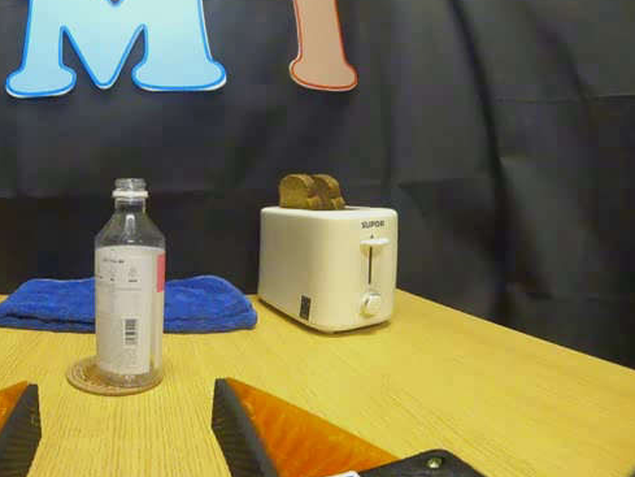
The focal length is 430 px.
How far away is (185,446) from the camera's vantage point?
246mm

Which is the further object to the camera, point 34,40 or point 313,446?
point 34,40

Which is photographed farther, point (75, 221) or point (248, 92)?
point (248, 92)

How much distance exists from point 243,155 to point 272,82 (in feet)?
0.480

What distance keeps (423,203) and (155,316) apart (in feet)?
1.898

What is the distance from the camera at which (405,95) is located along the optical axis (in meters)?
0.739

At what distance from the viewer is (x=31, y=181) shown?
0.496 m

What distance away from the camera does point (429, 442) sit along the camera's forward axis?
273mm

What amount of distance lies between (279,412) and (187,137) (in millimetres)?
548

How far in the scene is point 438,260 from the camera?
2.643 feet

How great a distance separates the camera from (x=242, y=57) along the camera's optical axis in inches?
23.98

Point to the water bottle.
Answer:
(129, 283)

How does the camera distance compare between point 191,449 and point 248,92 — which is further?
point 248,92

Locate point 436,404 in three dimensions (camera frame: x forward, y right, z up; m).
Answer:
(0.332, 0.121, -0.157)

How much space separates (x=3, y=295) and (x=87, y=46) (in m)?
0.485

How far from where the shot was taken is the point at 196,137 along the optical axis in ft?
1.950

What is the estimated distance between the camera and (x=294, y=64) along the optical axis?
64.7cm

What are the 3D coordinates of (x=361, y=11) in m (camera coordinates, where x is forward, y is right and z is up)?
(0.696, 0.133, 0.468)
